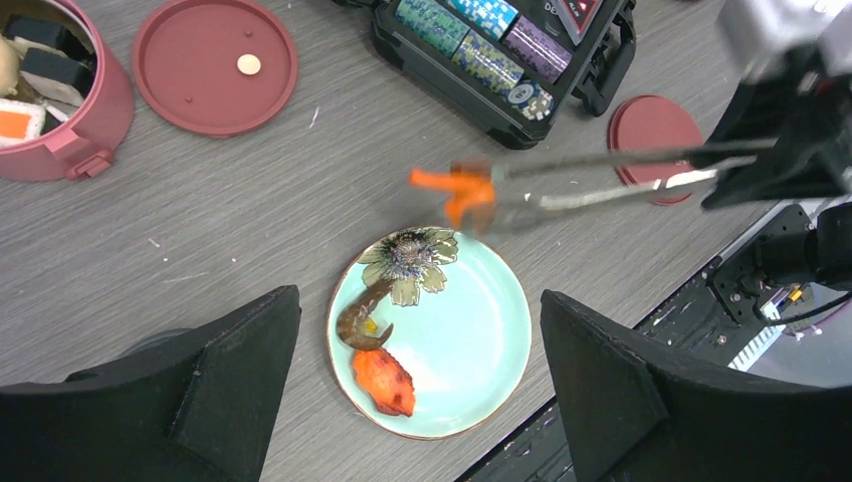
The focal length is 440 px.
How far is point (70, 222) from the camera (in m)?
0.362
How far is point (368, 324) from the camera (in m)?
0.391
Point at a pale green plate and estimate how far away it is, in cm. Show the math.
Position in the image: (462, 333)
Edges: (359, 263), (500, 404)
Apparent size = sqrt((500 - 359)^2 + (404 - 263)^2) = 199 px
Actual size: about 19.0 cm
Distance = focal length * actual size / apparent size = 440 * 19.0 / 199 = 42.0 cm
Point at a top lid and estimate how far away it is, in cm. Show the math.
Position in the image: (214, 47)
Edges: (133, 68), (296, 68)
Apparent size = 296 - 133 = 163 px
Actual size: about 14.2 cm
Distance = focal length * actual size / apparent size = 440 * 14.2 / 163 = 38.3 cm
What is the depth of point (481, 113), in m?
0.448
